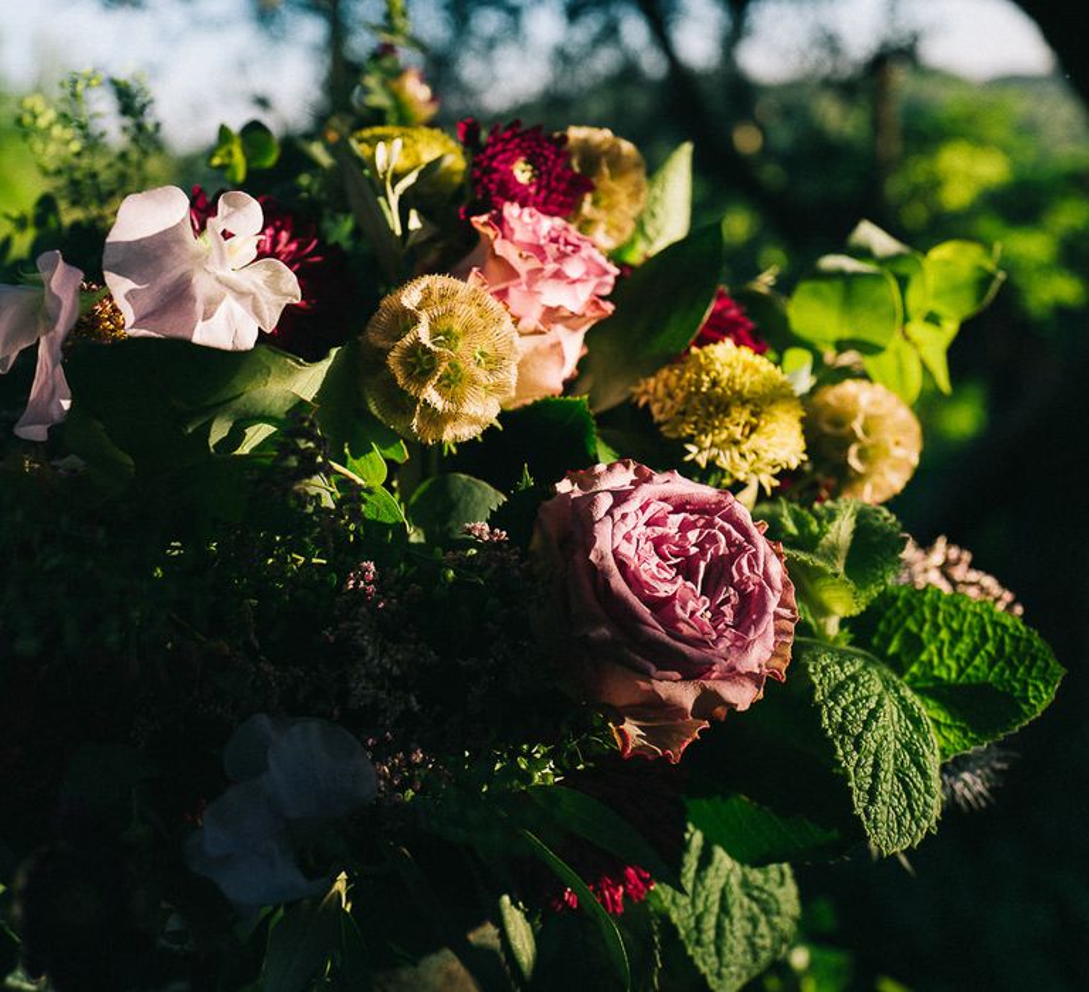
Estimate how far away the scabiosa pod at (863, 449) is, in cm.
68.8
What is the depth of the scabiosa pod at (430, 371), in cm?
49.7
